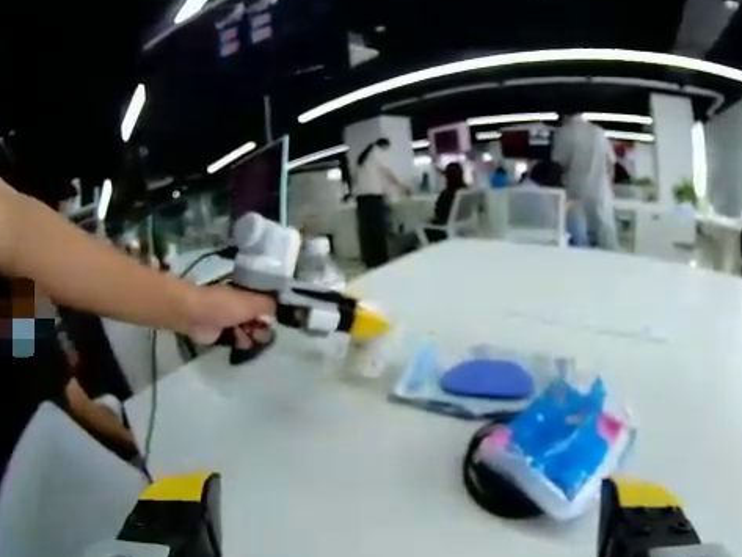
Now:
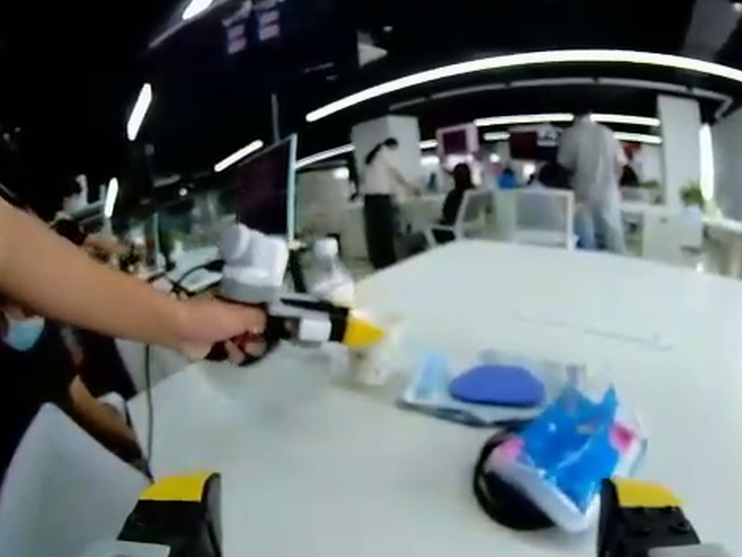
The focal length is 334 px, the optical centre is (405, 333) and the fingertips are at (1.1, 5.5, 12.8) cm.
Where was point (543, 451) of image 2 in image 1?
[531, 440]
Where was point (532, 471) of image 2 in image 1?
[520, 459]
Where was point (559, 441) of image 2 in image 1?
[547, 431]
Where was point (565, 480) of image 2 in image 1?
[553, 468]
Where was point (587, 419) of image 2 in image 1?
[575, 410]
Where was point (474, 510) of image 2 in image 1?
[465, 501]
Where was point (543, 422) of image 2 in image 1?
[531, 413]
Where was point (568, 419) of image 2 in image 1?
[556, 410]
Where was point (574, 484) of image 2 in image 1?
[562, 472]
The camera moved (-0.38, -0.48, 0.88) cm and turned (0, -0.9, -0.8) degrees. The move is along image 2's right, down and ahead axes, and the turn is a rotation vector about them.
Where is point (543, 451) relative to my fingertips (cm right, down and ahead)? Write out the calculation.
Same point in image 1: (531, 440)
Lens distortion: too large to triangulate
Depth ≈ 24.6 cm
Right of the camera ≈ 11.4 cm
Down from the camera ≈ 9.7 cm
From the fingertips = (right, down, depth) - fingertips = (11.4, 9.7, 24.6) - (1.1, 5.5, 12.8) = (10.3, 4.2, 11.8) cm
Would the fingertips close on that exact spot? no
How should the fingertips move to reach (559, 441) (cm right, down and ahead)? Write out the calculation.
Same point in image 1: (547, 431)
Lens distortion: too large to triangulate
Depth ≈ 25.3 cm
Right of the camera ≈ 13.2 cm
Down from the camera ≈ 9.2 cm
From the fingertips = (right, down, depth) - fingertips = (13.2, 9.2, 25.3) - (1.1, 5.5, 12.8) = (12.1, 3.7, 12.5) cm
Would the fingertips close on that exact spot? no
